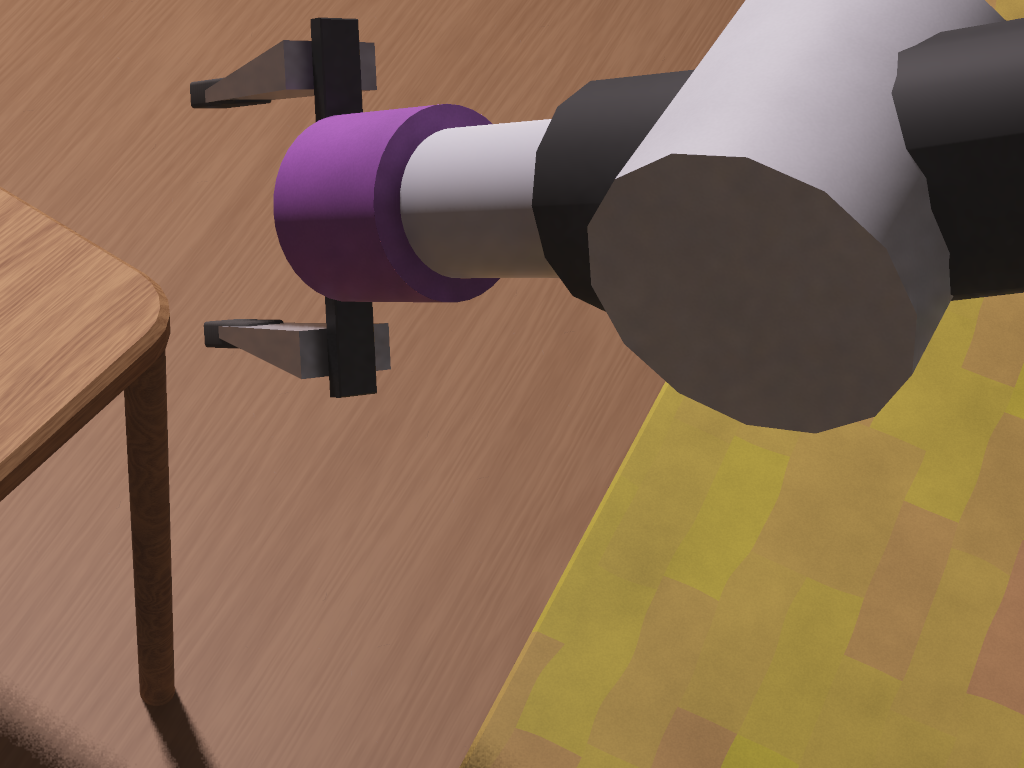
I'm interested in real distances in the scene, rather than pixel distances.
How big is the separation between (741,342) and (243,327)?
0.239 meters

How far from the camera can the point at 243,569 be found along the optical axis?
5.640 feet

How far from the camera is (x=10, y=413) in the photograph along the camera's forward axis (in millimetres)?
1221

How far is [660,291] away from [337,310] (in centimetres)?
18.0

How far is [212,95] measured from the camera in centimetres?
68.1

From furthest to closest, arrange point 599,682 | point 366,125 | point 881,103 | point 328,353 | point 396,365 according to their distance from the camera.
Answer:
point 396,365
point 599,682
point 328,353
point 366,125
point 881,103

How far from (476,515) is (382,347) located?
1127mm

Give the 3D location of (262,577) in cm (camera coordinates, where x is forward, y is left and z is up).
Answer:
(171.6, 21.2, -16.4)

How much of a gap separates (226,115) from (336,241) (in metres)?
1.507

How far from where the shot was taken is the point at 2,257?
1.301 m

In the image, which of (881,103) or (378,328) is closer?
(881,103)

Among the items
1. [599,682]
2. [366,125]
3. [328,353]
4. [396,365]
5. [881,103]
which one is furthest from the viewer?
[396,365]

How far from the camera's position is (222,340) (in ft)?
2.270

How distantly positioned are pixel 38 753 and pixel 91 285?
470 millimetres

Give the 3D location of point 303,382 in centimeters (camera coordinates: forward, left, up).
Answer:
(185.9, 19.2, 0.1)

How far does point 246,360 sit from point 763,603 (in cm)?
117.0

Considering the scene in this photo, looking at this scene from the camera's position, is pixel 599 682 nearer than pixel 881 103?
No

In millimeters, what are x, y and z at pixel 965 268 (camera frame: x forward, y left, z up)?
(471, -106, 27)

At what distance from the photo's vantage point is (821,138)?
17.86 inches

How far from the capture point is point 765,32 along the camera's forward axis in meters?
0.486

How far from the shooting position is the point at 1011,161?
453 mm

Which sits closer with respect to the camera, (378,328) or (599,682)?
(378,328)

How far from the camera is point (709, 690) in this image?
2.380 ft
